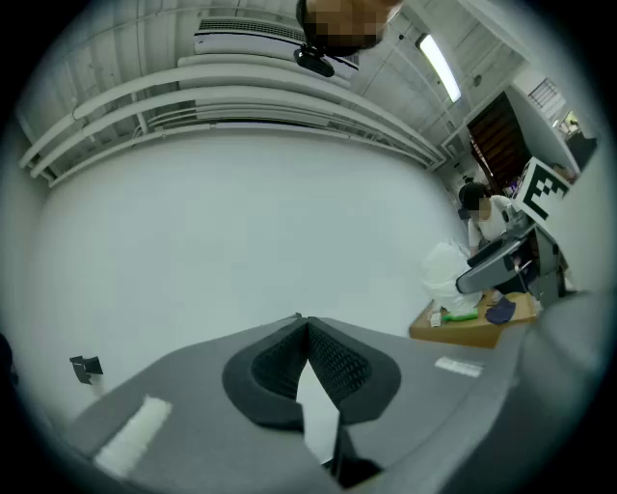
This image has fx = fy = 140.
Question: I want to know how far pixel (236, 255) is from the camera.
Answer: around 25.1 inches

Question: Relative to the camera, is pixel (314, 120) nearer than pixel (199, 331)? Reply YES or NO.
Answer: NO

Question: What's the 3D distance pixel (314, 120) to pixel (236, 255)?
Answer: around 58.8 inches

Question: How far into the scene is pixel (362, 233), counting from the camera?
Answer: around 39.9 inches

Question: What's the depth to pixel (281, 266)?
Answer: around 27.7 inches

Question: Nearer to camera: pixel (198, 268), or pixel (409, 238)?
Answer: pixel (198, 268)

